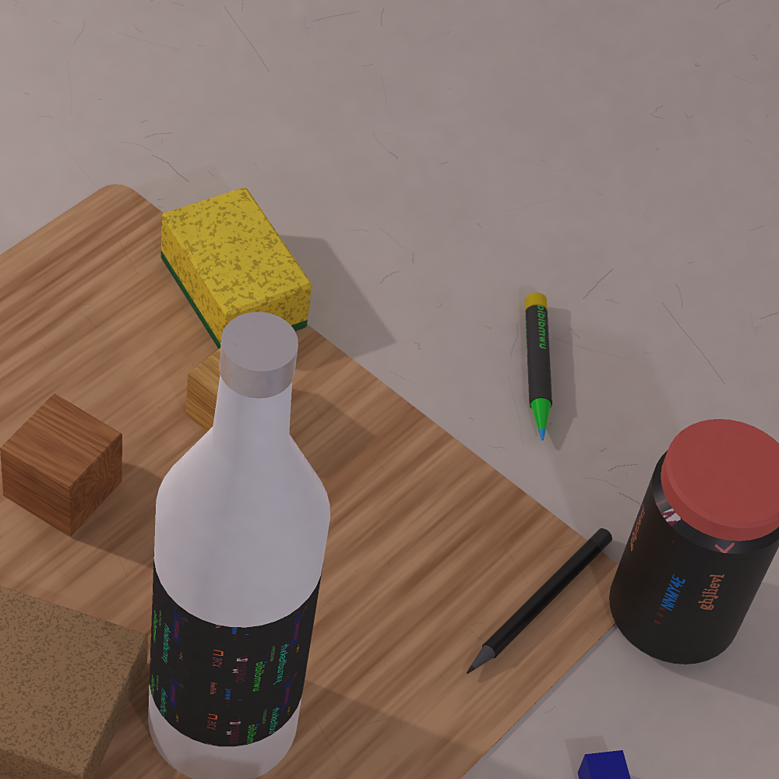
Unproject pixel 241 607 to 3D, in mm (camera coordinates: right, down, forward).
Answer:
(-64, 94, 847)

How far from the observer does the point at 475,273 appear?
1210mm

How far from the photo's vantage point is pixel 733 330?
120.5 cm

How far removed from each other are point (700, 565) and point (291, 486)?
0.824ft

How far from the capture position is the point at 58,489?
102.7cm

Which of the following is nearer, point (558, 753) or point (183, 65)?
point (558, 753)

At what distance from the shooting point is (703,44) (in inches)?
53.84

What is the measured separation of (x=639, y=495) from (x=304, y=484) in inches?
13.41

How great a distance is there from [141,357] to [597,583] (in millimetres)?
293

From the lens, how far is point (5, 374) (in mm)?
1119

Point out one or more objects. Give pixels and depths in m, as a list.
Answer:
- pen (542, 597): 1.055 m
- block (61, 464): 1.029 m

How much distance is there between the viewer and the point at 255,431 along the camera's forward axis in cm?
78.6

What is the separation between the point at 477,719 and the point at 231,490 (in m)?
0.266

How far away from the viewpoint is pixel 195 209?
1161 millimetres

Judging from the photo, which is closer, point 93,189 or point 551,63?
point 93,189

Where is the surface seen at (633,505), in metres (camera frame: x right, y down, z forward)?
(0.139, 0.066, 1.114)

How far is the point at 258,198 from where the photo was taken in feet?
4.031

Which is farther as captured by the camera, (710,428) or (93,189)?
(93,189)
